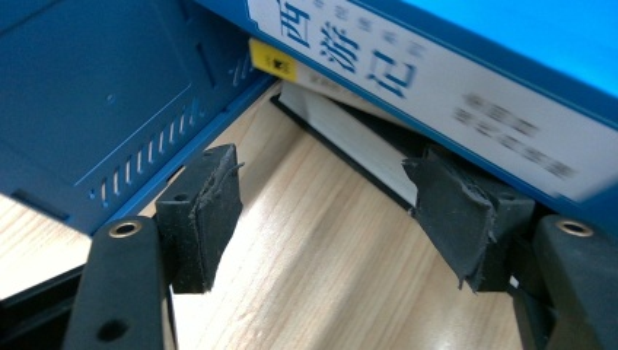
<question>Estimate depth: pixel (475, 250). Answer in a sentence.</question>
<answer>Looking through the camera, pixel (475, 250) is about 73mm away.</answer>
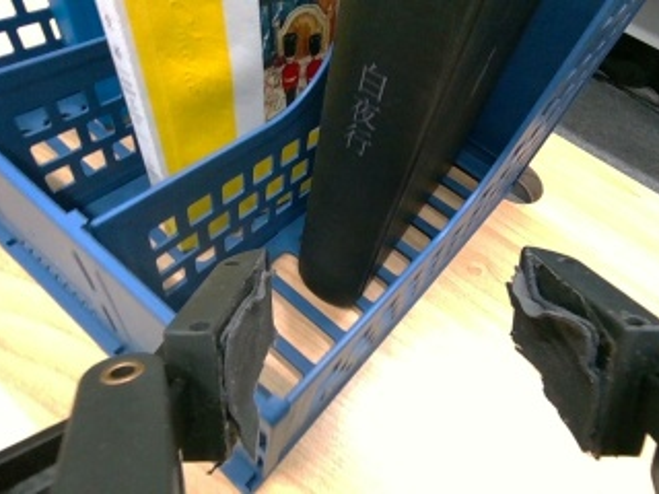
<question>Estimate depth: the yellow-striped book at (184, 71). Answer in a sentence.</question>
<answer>Looking through the camera, the yellow-striped book at (184, 71) is about 178mm away.</answer>
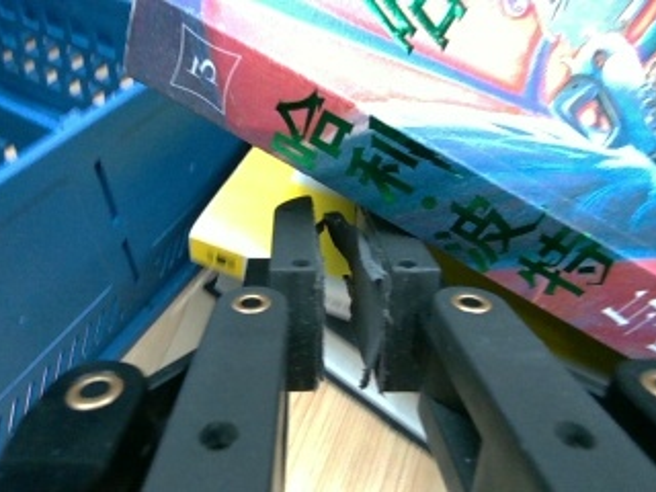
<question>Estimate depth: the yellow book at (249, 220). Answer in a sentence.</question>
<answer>Looking through the camera, the yellow book at (249, 220) is about 153mm away.</answer>
